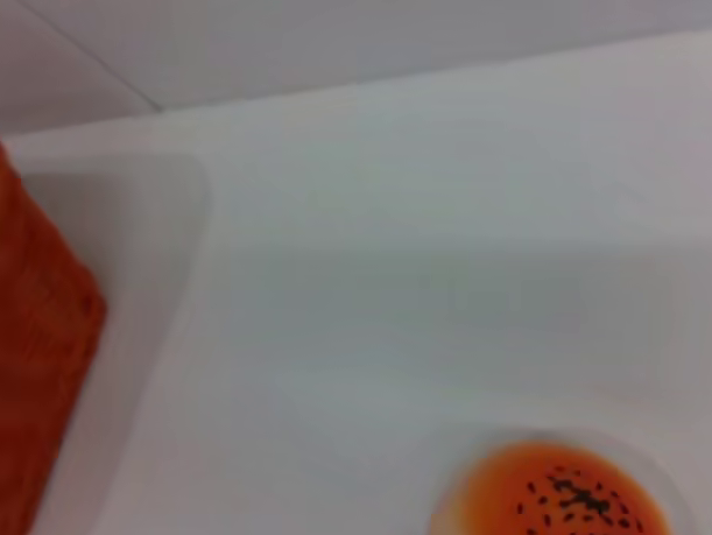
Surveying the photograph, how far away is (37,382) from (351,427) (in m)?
0.14

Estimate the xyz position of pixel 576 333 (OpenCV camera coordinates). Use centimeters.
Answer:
(8.6, 2.6, 27.6)

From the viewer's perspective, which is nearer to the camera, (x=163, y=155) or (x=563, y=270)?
(x=563, y=270)

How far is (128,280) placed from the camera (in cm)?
37.8

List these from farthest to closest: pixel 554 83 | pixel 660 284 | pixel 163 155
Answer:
pixel 163 155, pixel 554 83, pixel 660 284

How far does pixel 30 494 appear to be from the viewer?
0.33m

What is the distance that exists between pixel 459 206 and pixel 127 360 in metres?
0.18

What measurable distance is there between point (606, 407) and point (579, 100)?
14.2 cm

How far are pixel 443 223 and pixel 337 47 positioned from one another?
4.24 inches

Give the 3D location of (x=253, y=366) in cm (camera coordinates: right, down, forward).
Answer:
(-4.8, 4.6, 32.8)

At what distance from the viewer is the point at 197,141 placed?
0.40m

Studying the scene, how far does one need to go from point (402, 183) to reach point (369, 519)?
153 millimetres

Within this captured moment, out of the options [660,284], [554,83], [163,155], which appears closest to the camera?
[660,284]

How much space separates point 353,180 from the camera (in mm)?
351

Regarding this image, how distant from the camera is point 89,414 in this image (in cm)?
35.5

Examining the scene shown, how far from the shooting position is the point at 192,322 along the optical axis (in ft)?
1.16

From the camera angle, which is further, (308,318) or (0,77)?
(0,77)

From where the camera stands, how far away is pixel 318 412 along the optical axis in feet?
1.00

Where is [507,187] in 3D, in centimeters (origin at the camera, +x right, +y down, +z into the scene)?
(6.8, -3.6, 31.8)

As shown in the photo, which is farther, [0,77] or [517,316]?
[0,77]

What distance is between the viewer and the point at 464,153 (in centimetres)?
33.4

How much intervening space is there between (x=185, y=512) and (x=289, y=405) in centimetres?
6.5

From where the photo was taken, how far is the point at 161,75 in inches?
15.26
